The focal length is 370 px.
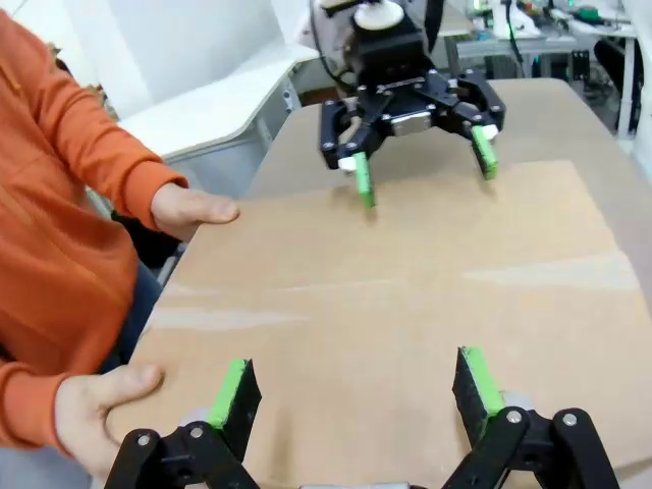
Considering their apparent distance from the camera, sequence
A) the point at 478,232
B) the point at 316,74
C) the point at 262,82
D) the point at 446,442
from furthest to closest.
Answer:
the point at 316,74
the point at 262,82
the point at 478,232
the point at 446,442

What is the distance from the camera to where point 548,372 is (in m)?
0.153

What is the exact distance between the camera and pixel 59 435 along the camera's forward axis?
20.2cm

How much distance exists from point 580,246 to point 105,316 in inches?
21.30

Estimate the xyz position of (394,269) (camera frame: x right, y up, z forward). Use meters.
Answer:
(0.045, -0.013, 0.238)

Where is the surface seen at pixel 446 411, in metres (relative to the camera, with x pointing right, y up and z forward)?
(0.059, -0.079, 0.163)

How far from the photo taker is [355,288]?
236 millimetres

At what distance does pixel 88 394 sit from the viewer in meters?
0.214

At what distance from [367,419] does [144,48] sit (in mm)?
1862

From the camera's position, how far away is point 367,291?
9.12 inches

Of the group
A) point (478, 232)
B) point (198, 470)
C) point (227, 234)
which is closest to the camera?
point (198, 470)

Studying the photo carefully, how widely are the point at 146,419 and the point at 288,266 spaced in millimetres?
149

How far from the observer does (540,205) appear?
9.20 inches

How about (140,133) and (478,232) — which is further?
(140,133)

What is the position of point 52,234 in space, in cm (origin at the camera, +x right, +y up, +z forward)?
(-34.0, 1.9, 37.2)

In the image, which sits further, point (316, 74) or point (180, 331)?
point (316, 74)

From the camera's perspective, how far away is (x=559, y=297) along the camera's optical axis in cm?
17.9

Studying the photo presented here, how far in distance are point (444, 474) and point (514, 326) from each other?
3.41 inches

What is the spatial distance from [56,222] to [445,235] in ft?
1.478

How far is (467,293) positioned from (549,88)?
0.599 m

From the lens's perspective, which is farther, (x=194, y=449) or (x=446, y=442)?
(x=446, y=442)

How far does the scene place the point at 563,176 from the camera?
0.807ft

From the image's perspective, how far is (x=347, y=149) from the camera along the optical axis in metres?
0.277
